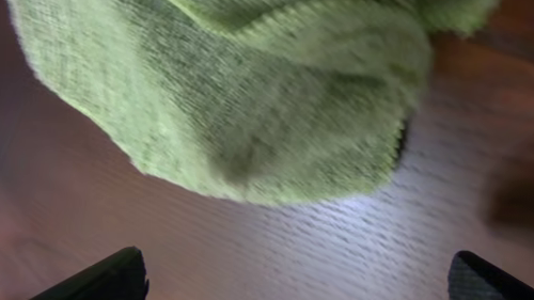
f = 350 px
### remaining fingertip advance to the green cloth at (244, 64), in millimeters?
33 millimeters

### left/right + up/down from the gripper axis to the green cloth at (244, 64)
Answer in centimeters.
left 1.5 centimeters, then up 5.1 centimeters

